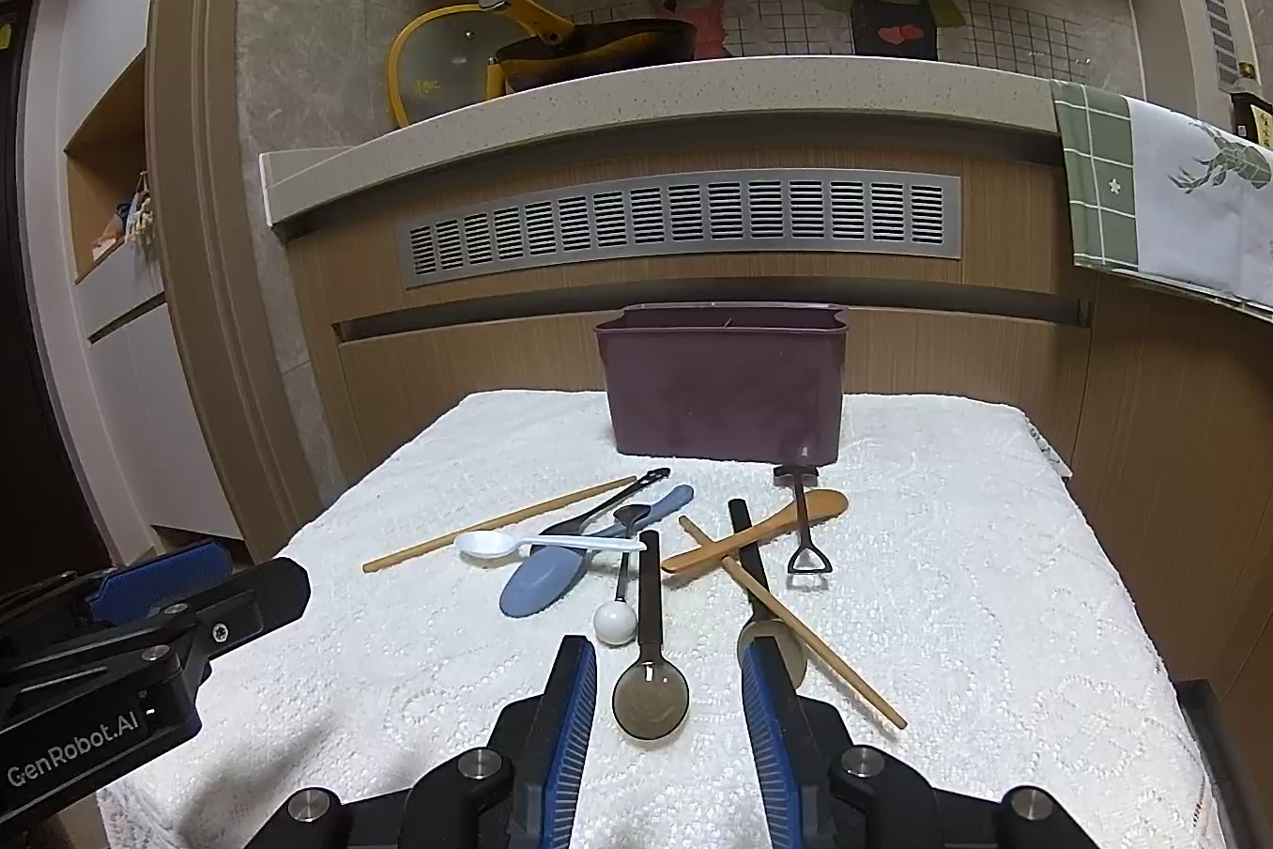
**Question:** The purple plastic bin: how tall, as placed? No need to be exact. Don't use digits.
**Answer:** Ten centimetres.

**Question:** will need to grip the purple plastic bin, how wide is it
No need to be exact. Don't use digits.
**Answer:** Eighteen centimetres.

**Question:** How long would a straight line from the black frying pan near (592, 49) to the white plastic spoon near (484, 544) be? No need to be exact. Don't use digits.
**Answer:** Sixty-seven centimetres.

